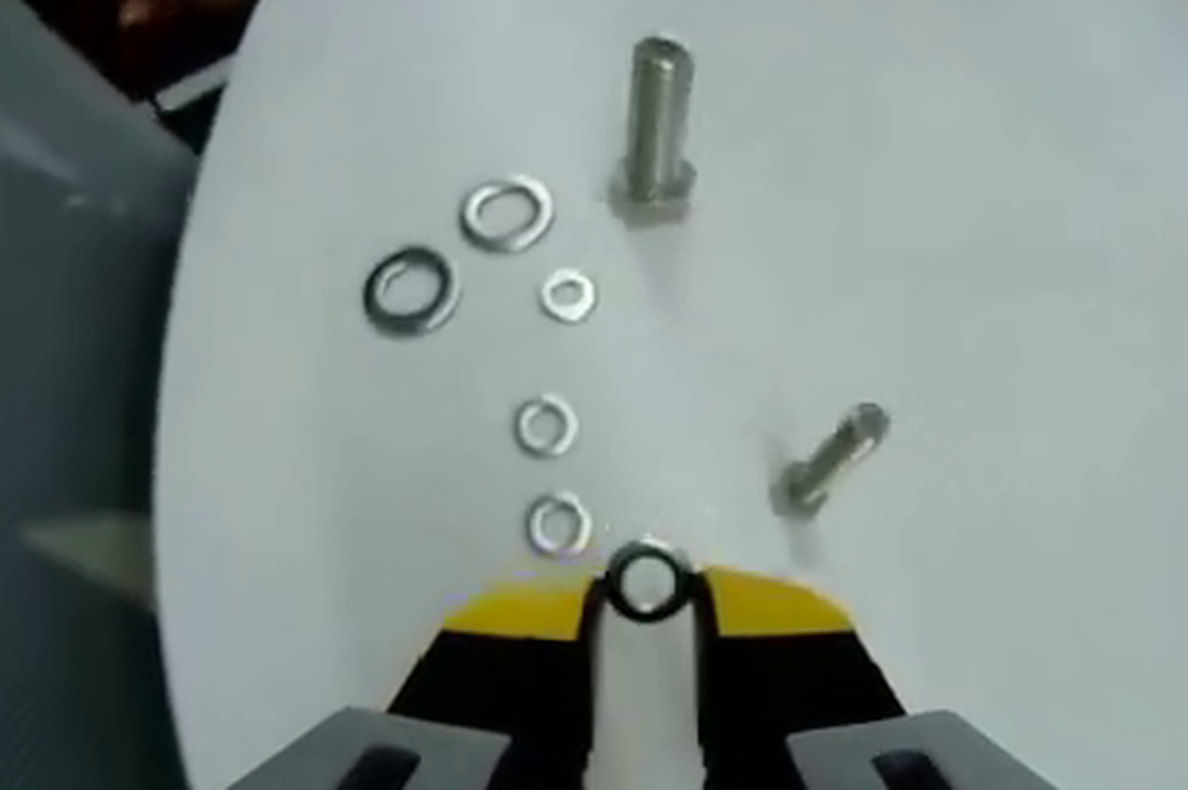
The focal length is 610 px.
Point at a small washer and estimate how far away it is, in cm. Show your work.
Location: (520, 185)
Opposite edges: (462, 214), (552, 214)
Apparent size = 552 - 462 = 90 px
Physical size ~ 3.5 cm
Distance = focal length * physical size / apparent size = 610 * 3.5 / 90 = 23.7 cm
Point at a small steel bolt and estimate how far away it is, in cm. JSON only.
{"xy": [800, 494], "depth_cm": 16.2}
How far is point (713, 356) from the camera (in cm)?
19.6
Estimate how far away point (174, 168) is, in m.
0.248
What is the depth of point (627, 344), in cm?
19.9
